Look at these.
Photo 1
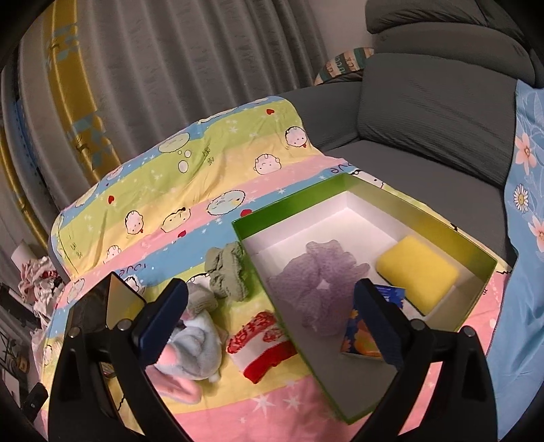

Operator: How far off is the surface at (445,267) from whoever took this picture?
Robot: About 0.18 m.
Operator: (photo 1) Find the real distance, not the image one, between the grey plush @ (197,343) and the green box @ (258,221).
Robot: About 0.18 m.
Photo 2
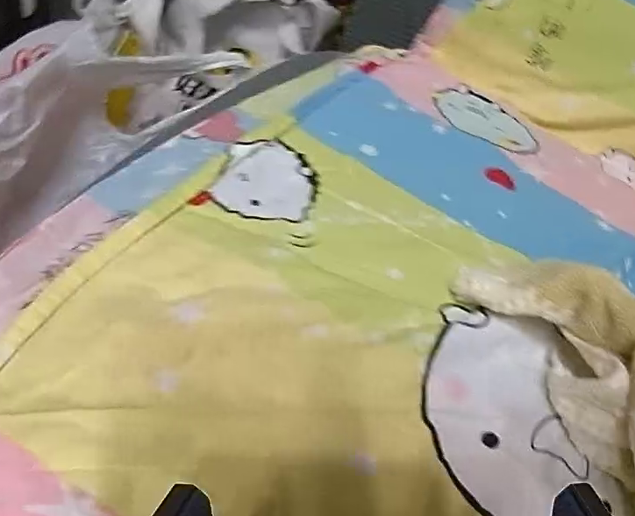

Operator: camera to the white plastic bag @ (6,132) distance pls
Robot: About 0.36 m.
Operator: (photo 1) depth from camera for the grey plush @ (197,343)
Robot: About 0.18 m.
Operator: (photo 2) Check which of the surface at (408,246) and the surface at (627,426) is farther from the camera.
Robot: The surface at (408,246).
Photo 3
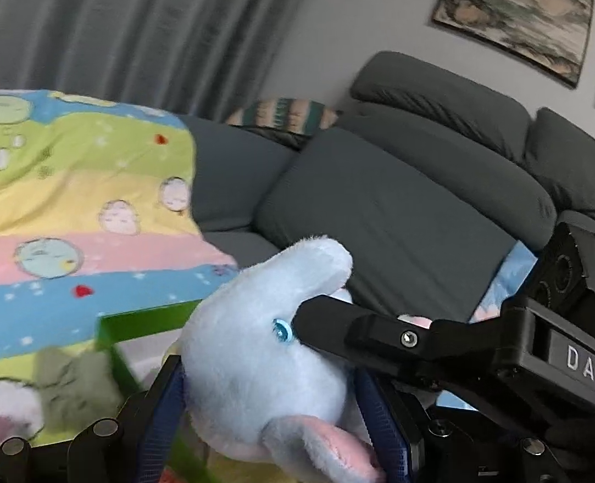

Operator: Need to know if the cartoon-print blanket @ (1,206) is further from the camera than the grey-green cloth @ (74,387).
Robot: Yes.
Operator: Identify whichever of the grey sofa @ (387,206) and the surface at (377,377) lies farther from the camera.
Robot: The grey sofa @ (387,206).
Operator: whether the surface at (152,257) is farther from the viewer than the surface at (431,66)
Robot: No.
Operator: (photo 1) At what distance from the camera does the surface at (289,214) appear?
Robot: About 0.32 m.
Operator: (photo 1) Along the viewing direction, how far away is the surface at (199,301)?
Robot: About 0.21 m.
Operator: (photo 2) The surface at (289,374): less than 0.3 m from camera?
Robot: Yes.
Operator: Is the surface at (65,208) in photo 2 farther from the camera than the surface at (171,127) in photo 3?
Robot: No.
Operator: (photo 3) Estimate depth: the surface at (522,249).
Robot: About 0.64 m.
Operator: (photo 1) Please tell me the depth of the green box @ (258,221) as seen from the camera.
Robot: About 0.30 m.
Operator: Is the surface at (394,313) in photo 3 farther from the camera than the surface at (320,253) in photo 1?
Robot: Yes.
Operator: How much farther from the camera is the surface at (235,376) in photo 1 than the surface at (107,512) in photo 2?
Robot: 0.04 m.
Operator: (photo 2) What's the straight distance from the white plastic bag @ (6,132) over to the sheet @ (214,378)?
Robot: About 0.30 m.
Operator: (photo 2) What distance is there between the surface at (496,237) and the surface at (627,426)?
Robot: About 0.15 m.
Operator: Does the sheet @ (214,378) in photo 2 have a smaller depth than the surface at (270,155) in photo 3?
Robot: Yes.
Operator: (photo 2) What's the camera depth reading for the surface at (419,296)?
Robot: About 0.26 m.
